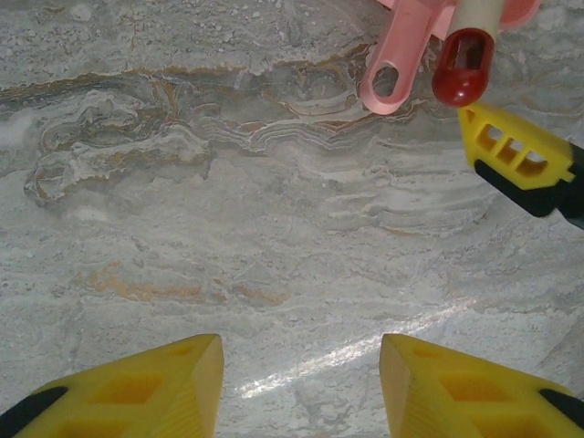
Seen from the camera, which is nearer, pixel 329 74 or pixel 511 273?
pixel 329 74

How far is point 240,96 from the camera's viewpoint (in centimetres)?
21.8

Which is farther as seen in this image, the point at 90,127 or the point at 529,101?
the point at 529,101

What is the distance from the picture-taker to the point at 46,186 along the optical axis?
0.20 meters

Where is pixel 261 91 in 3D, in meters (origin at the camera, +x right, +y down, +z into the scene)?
(-0.022, -0.079, 0.220)

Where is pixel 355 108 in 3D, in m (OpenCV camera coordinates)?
(0.038, -0.071, 0.229)

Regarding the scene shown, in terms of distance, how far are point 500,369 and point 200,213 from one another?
0.18m

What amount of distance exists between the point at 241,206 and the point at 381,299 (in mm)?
109

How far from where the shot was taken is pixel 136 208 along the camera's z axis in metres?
0.21

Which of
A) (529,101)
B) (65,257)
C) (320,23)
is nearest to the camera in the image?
(65,257)

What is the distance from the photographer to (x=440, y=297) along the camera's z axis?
0.24 m

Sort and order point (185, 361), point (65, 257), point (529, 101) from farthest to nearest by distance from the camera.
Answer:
1. point (529, 101)
2. point (65, 257)
3. point (185, 361)

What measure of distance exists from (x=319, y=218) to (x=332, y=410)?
4.91 inches

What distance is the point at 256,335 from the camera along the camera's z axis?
0.730 ft

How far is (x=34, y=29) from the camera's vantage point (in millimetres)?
199

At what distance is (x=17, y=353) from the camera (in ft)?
0.66

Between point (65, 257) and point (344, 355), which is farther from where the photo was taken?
point (344, 355)

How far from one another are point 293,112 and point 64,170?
13.8 centimetres

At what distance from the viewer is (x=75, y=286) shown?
0.674 ft

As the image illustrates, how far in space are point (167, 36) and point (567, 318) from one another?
1.083 ft

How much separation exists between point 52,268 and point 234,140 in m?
0.13

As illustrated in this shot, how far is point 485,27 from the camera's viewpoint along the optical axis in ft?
0.52

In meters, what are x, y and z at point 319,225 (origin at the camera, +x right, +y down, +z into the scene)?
(0.015, 0.004, 0.227)
